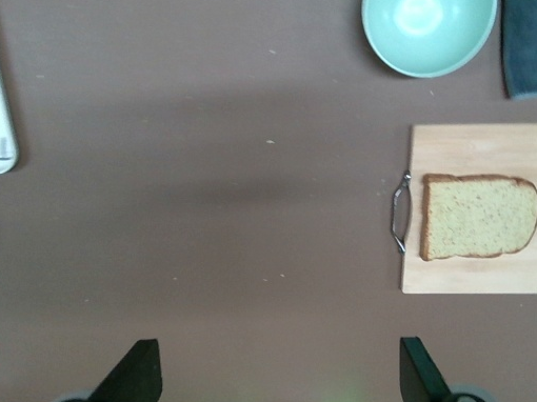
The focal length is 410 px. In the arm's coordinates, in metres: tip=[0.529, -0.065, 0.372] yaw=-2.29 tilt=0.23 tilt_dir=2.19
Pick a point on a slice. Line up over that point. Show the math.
Slice: at (477, 216)
Where the gripper would land: (311, 145)
Gap right in the picture: about 0.216 m
Gap up in the picture: about -0.092 m
Picture right, in the arm's axes = (cos(yaw), sin(yaw)) = (cos(-2.29), sin(-2.29)) = (-0.659, -0.752)
Picture up, in the arm's axes = (-sin(yaw), cos(yaw)) = (0.752, -0.659)
Move = gap right * picture right + gap up * picture up = 0.216 * (-0.659, -0.752) + (-0.092) * (0.752, -0.659) = (-0.212, -0.102) m
Goal = tip + move = (0.529, -0.065) + (-0.212, -0.102) = (0.317, -0.167) m
Distance to move = sqrt((-0.212)^2 + (-0.102)^2) = 0.235 m
Lined up already (within 0.02 m)? 0.235 >= 0.02, so no
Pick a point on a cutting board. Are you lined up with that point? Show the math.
Cutting board: at (458, 149)
Where the gripper would land: (311, 145)
Gap right in the picture: about 0.181 m
Gap up in the picture: about -0.004 m
Picture right, in the arm's axes = (cos(yaw), sin(yaw)) = (cos(-2.29), sin(-2.29)) = (-0.659, -0.752)
Picture up, in the arm's axes = (-sin(yaw), cos(yaw)) = (0.752, -0.659)
Move = gap right * picture right + gap up * picture up = 0.181 * (-0.659, -0.752) + (-0.004) * (0.752, -0.659) = (-0.122, -0.133) m
Goal = tip + move = (0.529, -0.065) + (-0.122, -0.133) = (0.407, -0.198) m
Distance to move = sqrt((-0.122)^2 + (-0.133)^2) = 0.180 m
Lined up (within 0.02 m)? 0.180 >= 0.02, so no
